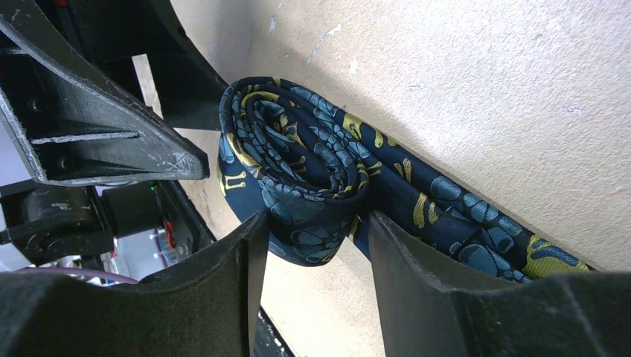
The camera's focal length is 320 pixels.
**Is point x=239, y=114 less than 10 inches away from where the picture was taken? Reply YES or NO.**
YES

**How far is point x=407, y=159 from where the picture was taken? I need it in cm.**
14.2 centimetres

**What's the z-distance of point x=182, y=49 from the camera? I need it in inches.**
8.0 inches

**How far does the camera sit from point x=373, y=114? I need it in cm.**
15.5 centimetres

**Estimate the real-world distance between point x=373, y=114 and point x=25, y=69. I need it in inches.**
6.2 inches

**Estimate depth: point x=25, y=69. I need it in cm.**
14.2 centimetres

